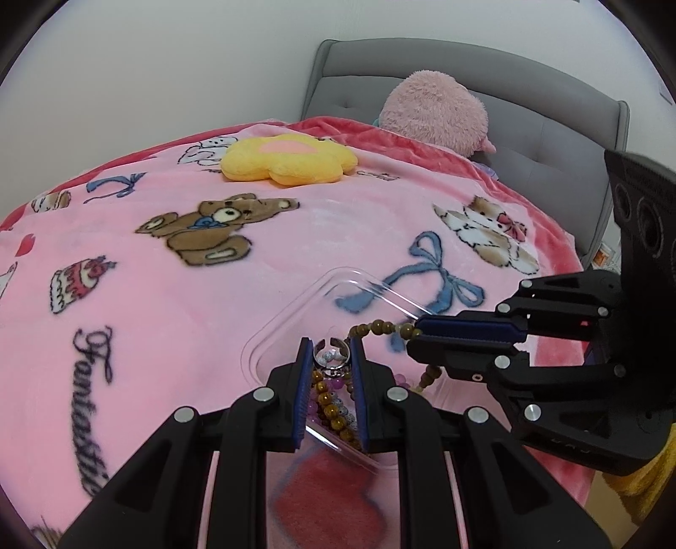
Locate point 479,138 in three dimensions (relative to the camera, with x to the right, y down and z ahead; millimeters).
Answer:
(470, -471, 645)

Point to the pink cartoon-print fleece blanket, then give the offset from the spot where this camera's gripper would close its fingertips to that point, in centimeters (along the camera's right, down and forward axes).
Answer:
(178,296), offset (-14.7, -2.3, 8.3)

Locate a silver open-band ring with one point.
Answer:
(332, 353)

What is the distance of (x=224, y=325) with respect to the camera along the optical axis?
20.1 cm

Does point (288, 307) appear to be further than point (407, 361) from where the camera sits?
Yes

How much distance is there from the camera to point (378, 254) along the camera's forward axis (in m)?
0.312

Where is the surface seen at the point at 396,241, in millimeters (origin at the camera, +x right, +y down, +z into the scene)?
(83, -57, 338)

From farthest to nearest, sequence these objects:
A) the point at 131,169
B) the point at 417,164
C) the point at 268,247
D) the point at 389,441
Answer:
1. the point at 417,164
2. the point at 131,169
3. the point at 268,247
4. the point at 389,441

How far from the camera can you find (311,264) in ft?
0.922

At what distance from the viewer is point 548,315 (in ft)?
0.325

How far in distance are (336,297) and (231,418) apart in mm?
188

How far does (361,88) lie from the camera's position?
0.979 m

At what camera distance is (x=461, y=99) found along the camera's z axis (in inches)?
24.50

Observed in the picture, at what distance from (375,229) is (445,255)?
10.3 cm

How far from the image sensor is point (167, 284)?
0.222m

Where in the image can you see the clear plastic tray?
[296, 313]

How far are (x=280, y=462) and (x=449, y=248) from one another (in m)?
0.321

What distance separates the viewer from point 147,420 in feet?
0.406

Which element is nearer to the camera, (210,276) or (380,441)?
(380,441)

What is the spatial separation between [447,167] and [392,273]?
1.819ft

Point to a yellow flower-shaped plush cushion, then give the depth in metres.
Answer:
(290, 161), 0.457 metres
